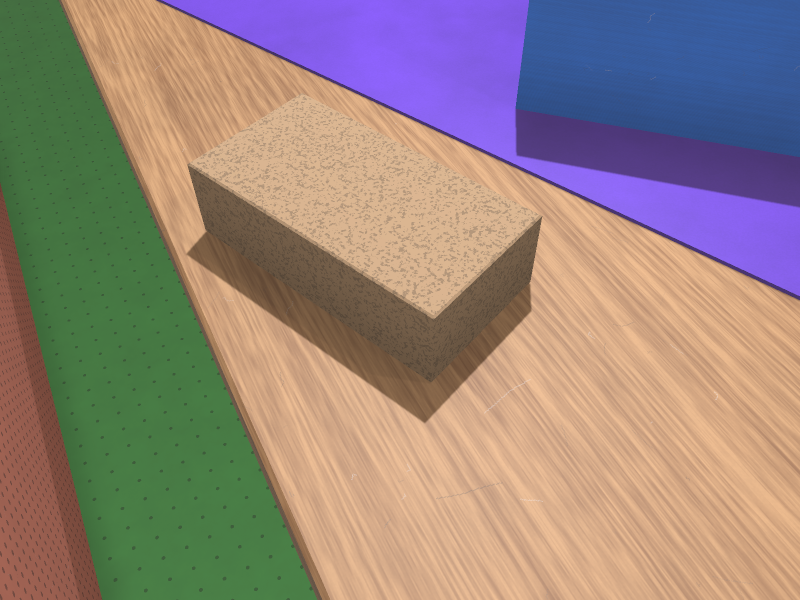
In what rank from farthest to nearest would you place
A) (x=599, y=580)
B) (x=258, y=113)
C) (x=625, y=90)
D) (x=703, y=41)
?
(x=258, y=113), (x=625, y=90), (x=703, y=41), (x=599, y=580)

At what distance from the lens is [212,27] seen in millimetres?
438

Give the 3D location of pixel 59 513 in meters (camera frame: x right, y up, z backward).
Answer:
(-0.420, -0.263, -0.923)

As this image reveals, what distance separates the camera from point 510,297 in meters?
0.292

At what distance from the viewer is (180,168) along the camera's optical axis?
0.353 m

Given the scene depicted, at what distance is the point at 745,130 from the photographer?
0.350 meters

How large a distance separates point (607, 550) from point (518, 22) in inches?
12.37

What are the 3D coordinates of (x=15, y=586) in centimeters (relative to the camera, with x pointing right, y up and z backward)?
(-33.6, -25.1, -65.5)

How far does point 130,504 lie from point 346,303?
910mm

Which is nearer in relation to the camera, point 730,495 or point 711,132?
point 730,495

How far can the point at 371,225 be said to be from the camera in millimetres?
272

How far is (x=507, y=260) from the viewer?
0.270 m

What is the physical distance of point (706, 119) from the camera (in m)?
0.352

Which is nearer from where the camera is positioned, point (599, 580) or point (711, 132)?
point (599, 580)

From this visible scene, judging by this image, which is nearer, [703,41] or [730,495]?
[730,495]

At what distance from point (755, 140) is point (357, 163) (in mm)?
194

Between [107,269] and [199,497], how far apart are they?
51.2 cm

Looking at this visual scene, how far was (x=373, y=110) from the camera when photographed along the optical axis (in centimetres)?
38.2

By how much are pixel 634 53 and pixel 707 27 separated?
0.104 feet

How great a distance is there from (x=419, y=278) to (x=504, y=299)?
48mm

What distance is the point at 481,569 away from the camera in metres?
0.226

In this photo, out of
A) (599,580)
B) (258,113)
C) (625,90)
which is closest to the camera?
(599,580)

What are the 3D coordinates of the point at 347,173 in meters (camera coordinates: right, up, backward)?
(-0.020, 0.049, -0.291)
